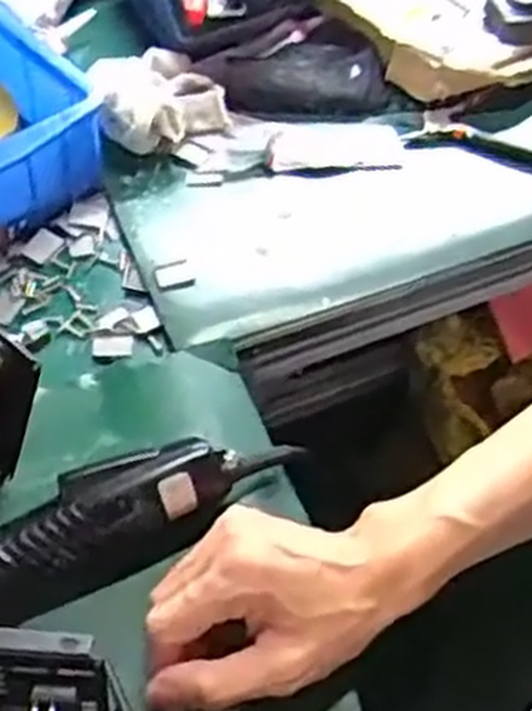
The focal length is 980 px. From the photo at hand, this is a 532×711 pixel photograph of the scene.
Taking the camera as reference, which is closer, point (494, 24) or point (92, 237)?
point (92, 237)

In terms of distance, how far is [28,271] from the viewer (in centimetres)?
62.7

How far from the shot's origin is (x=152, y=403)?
56.7cm

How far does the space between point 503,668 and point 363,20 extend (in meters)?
0.641

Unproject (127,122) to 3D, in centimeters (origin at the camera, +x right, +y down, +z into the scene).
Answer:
(-9.3, -15.6, 64.7)

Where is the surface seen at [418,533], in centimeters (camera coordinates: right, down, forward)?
(7.2, 8.4, 47.8)

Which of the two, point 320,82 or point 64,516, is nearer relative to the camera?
point 64,516

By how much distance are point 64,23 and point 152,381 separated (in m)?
0.319

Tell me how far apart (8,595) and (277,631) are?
136mm

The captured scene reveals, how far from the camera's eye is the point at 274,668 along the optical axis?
44.0 cm

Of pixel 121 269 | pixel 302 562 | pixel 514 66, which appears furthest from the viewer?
pixel 514 66

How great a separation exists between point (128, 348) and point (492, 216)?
10.07 inches

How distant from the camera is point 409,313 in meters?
0.647

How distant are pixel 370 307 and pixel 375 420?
1.949 ft

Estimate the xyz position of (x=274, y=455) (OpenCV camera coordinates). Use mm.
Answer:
(4, 54, 540)

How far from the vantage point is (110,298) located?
617 millimetres

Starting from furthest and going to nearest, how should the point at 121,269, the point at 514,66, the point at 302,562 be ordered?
1. the point at 514,66
2. the point at 121,269
3. the point at 302,562

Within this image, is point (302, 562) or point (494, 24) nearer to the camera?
point (302, 562)

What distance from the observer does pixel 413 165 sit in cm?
67.3

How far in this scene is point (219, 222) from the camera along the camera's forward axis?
637mm

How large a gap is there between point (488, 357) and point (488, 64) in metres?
0.575

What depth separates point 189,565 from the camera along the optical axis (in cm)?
46.8

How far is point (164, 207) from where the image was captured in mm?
652
